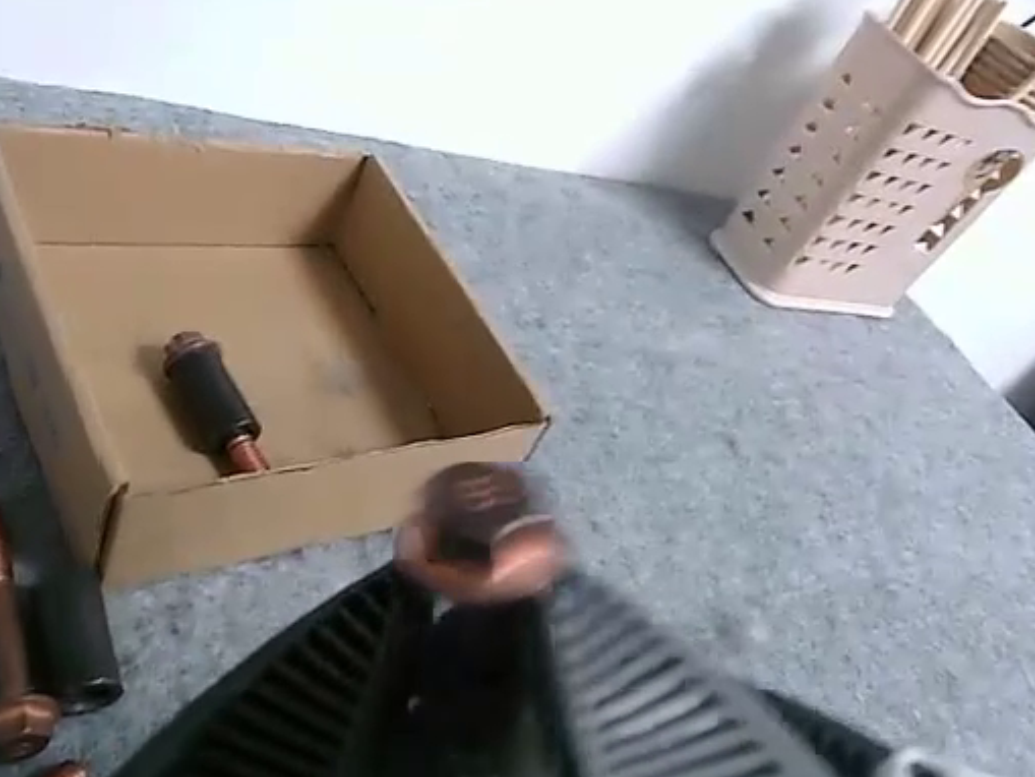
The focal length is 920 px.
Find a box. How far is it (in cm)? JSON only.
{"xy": [328, 489], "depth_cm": 27.8}
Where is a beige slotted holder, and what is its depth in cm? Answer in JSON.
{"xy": [897, 165], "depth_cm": 53.8}
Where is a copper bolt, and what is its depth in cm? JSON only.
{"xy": [478, 535], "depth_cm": 10.8}
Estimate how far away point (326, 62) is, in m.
0.49
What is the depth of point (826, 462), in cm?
44.2
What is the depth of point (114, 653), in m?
0.24
